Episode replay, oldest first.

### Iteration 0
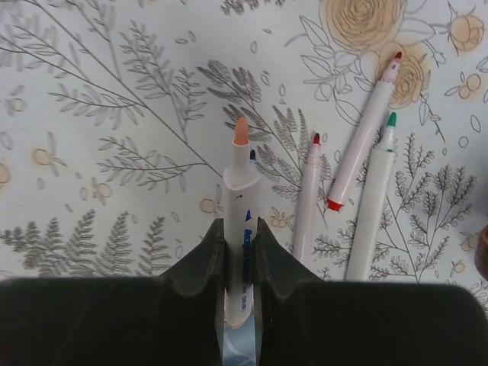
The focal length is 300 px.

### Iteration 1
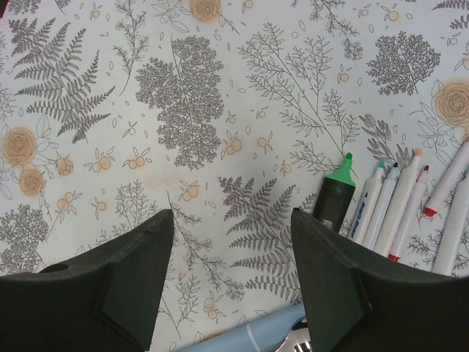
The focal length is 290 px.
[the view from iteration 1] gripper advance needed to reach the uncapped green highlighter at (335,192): 6.7 cm.
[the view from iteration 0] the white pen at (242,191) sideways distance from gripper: Right 0.1 cm.
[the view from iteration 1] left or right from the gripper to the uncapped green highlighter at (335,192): Right.
